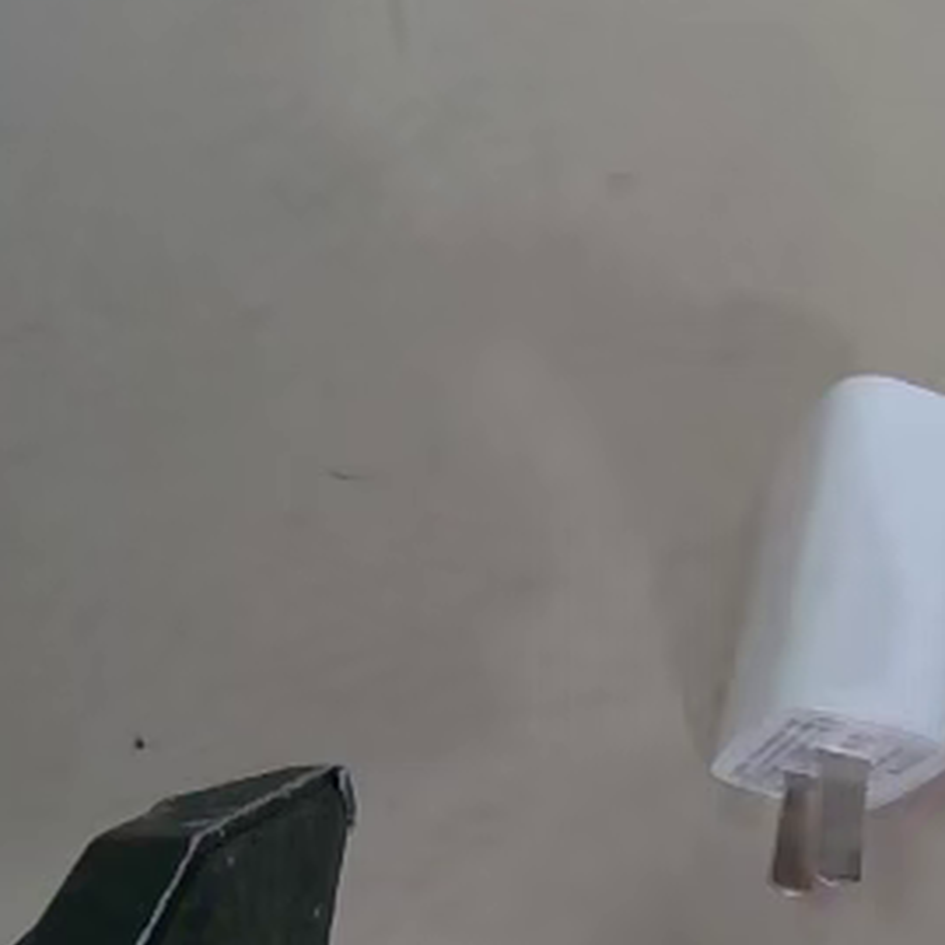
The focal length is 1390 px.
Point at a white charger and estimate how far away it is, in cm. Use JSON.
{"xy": [841, 715], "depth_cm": 17.3}
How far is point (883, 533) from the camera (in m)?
0.182
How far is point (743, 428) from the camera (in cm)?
21.3
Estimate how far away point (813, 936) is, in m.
0.186
